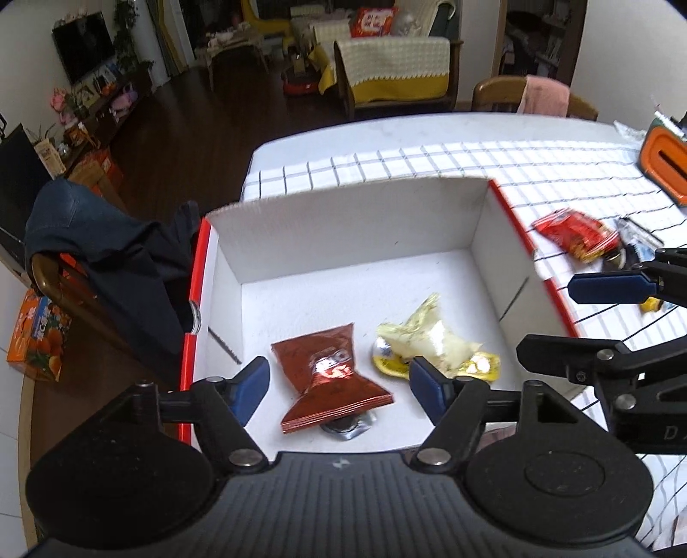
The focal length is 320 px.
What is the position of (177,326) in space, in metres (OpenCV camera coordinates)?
(-0.371, 0.091, 0.669)

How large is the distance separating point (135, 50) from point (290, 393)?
461.0 centimetres

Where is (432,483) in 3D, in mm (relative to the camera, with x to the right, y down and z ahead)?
(17, 37, 50)

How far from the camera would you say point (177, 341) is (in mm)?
658

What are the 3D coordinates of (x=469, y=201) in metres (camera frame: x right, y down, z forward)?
(0.129, -0.085, 0.297)

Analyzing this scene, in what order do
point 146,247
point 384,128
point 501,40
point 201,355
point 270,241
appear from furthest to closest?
point 501,40 → point 146,247 → point 384,128 → point 270,241 → point 201,355

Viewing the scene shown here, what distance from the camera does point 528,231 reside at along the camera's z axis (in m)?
0.37

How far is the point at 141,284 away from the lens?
2.070 ft

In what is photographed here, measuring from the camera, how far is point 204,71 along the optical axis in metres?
3.10

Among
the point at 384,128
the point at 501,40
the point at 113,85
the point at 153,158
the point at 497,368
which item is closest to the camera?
the point at 497,368

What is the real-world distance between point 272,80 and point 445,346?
10.080 feet

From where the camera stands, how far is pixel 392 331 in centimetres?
26.3

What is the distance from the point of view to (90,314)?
519mm

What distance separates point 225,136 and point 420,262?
2.10 metres

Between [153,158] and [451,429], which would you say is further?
[153,158]

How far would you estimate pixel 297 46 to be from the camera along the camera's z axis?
299.6 centimetres

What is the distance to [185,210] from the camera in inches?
32.17

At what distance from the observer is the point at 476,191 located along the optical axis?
0.28 meters

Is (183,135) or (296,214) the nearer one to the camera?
(296,214)

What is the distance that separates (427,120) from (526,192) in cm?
24.3

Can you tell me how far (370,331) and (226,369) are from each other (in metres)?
0.14

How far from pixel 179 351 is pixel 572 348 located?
0.72 metres

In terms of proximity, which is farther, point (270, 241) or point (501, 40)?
point (501, 40)
